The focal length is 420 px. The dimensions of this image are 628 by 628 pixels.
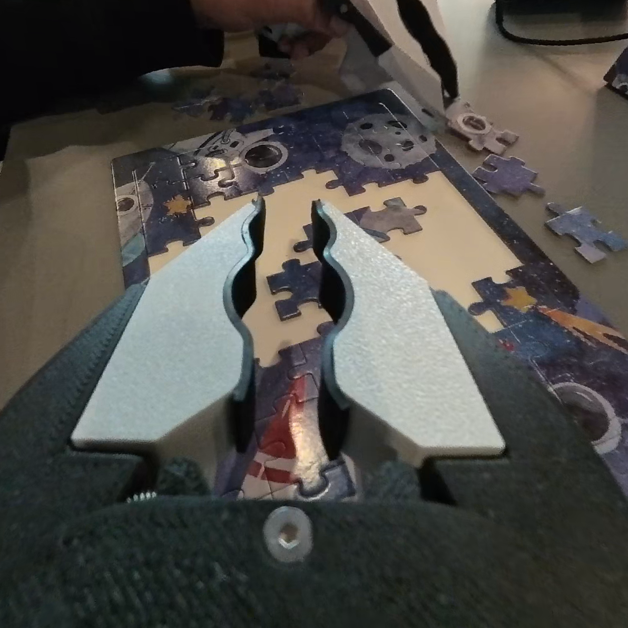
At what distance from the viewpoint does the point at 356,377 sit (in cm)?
7.7

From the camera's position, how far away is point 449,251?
232 millimetres

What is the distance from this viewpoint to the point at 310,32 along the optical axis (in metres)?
0.28

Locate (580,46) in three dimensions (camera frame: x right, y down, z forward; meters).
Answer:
(0.223, -0.225, 0.335)

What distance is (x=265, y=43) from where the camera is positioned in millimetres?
300

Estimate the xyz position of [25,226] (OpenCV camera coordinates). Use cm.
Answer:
(-17.9, -5.5, 24.7)

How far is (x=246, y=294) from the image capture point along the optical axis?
0.340 feet

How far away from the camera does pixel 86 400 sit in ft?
0.23

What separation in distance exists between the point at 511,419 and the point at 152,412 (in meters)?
0.06

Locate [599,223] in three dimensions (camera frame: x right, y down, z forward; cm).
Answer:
(15.8, -5.2, 24.0)

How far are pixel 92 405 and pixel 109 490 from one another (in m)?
0.01

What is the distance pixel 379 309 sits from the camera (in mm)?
90

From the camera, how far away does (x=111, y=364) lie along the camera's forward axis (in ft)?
0.25

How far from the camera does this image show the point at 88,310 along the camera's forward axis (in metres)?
0.22
